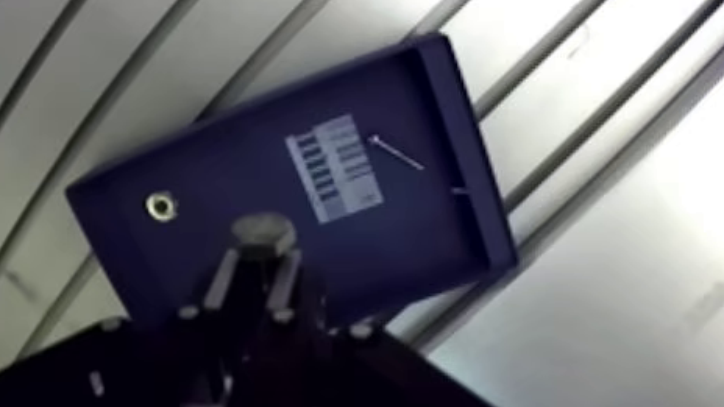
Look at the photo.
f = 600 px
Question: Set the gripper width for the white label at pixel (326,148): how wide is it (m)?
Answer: 0.04

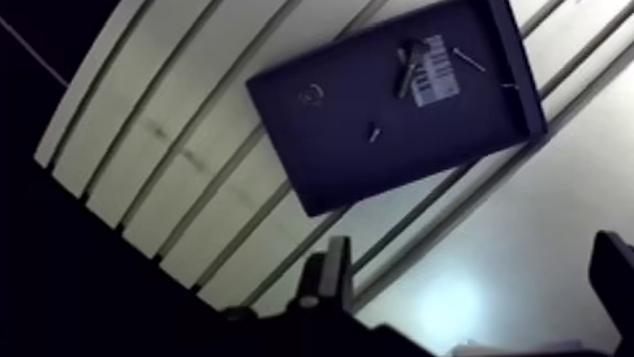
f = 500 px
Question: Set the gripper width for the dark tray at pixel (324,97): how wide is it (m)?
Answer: 0.13

